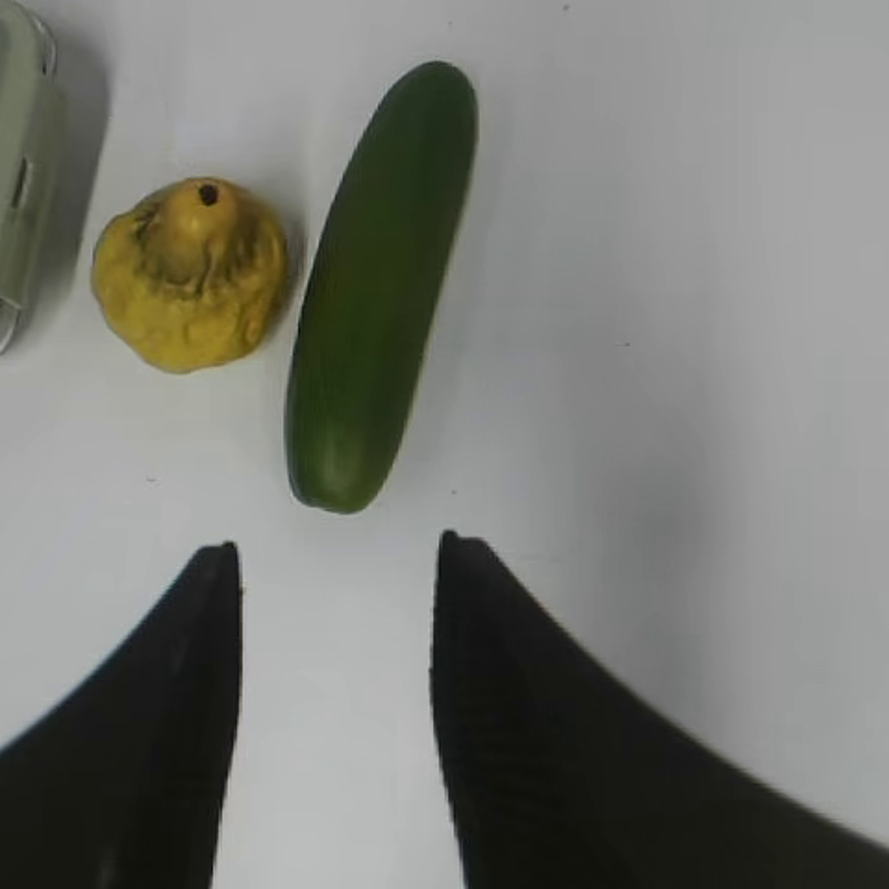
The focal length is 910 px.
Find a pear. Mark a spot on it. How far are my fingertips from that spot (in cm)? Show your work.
Where the fingertips would meet: at (334, 601), depth ≈ 12.1 cm
Pear: at (193, 278), depth ≈ 29.5 cm
Ahead = object depth - fingertip depth = 29.5 - 12.1 = 17.4 cm
Right of the fingertips ≈ -4.7 cm
Down from the fingertips ≈ -6.8 cm
Total distance = sqrt(ahead^2 + right^2 + down^2) = sqrt(17.4^2 + (-4.7)^2 + (-6.8)^2) = 19.3 cm
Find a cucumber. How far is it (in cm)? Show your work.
Position in the image: (384, 278)
Edges: (317, 506), (433, 62)
Apparent size = sqrt((433 - 317)^2 + (506 - 62)^2) = 459 px
Real size ≈ 17.2 cm
Distance = focal length * real size / apparent size = 910 * 17.2 / 459 = 34.1 cm
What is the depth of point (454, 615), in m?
0.103
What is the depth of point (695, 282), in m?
0.345
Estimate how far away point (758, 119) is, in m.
0.354
